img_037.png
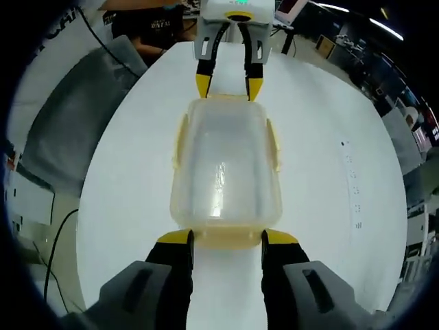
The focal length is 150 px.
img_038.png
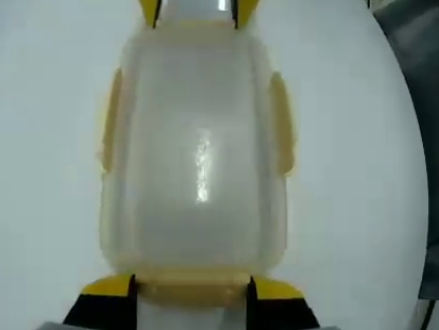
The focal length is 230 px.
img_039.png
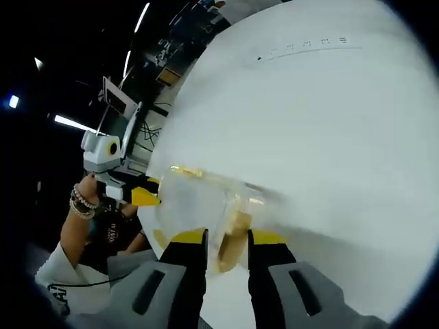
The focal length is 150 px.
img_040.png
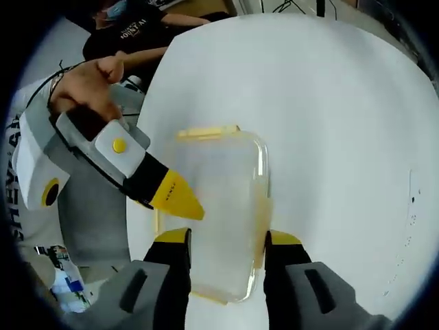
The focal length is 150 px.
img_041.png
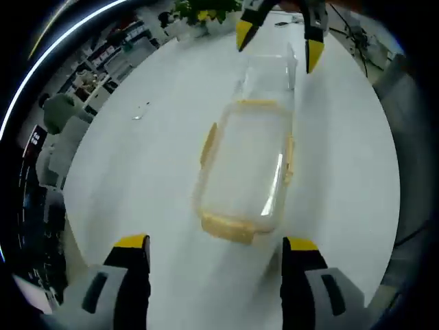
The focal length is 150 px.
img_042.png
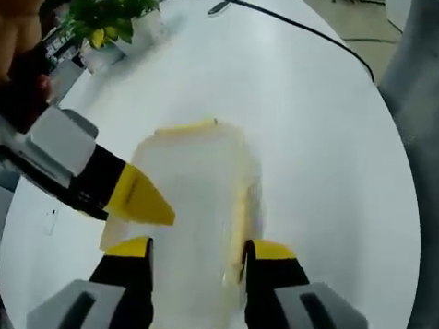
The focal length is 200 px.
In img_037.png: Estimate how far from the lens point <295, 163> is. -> 24.5 cm
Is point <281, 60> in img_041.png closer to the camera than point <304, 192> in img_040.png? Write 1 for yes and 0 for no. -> 0
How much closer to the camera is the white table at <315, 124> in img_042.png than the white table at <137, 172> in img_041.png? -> 4.3 cm
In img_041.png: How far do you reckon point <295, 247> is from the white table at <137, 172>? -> 26.9 cm
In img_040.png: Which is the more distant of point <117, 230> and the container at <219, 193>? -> point <117, 230>
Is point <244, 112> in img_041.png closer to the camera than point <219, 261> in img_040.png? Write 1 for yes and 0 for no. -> 0
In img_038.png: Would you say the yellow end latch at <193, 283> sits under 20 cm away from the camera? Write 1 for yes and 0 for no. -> 1
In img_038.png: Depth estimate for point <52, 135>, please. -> 13.5 cm
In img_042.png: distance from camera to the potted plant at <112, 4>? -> 35.2 cm
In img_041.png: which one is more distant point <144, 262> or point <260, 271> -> point <260, 271>
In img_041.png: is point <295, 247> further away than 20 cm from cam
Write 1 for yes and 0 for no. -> 0
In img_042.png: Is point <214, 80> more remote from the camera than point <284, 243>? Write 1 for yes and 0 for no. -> 1
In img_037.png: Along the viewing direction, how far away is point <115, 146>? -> 22.9 cm
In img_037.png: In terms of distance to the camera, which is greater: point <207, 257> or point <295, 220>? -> point <295, 220>
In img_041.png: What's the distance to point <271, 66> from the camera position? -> 25.0 cm
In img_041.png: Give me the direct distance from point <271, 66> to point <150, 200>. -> 36.8 cm
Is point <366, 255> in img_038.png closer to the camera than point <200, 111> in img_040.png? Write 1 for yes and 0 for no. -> 1
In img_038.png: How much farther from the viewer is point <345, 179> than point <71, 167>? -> 2.5 cm
